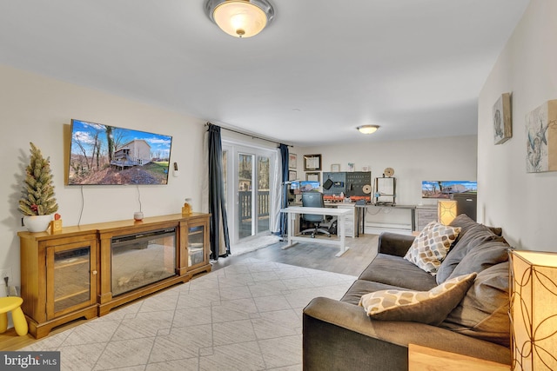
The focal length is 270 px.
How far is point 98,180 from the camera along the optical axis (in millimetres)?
2875

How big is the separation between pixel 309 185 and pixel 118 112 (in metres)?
4.91

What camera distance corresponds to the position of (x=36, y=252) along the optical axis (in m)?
2.14

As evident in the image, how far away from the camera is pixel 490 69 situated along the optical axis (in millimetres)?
2326

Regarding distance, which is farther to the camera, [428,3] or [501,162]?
[501,162]

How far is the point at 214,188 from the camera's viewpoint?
4215 millimetres

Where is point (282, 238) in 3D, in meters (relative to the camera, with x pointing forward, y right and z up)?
(5.87, 0.09, -1.17)

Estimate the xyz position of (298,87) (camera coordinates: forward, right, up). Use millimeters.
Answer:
(2766, 203, 1021)

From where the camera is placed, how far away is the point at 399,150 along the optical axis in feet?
20.3

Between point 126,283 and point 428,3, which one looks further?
point 126,283

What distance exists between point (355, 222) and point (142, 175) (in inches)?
182

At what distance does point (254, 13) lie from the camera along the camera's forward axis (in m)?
1.47

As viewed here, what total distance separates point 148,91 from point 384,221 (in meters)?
5.54

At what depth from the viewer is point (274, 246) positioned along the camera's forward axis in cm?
530

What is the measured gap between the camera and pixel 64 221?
2646 mm

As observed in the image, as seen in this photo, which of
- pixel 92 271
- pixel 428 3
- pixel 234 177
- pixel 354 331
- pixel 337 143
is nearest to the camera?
pixel 354 331

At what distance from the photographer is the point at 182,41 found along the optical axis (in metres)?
1.88

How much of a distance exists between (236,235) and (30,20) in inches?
165

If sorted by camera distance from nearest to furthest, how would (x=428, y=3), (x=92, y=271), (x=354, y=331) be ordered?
(x=354, y=331) < (x=428, y=3) < (x=92, y=271)

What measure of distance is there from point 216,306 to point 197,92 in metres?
2.27

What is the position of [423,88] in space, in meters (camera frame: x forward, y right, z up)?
(2.79, 1.52, 1.02)

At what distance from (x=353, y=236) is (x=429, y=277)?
12.9 ft

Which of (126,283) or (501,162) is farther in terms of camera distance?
(126,283)
